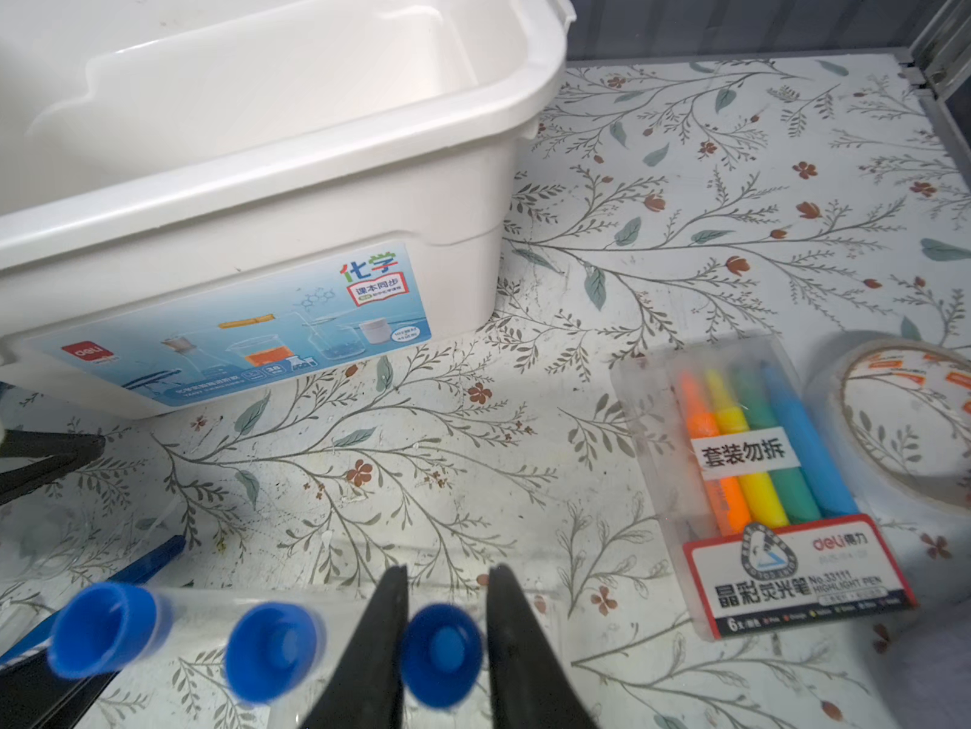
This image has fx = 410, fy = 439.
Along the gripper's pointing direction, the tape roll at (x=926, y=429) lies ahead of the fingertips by twelve centimetres.
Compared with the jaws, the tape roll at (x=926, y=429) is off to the right.
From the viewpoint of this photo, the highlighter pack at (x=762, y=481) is twenty-one centimetres away.
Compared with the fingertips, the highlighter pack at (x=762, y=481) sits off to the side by seventeen centimetres right.
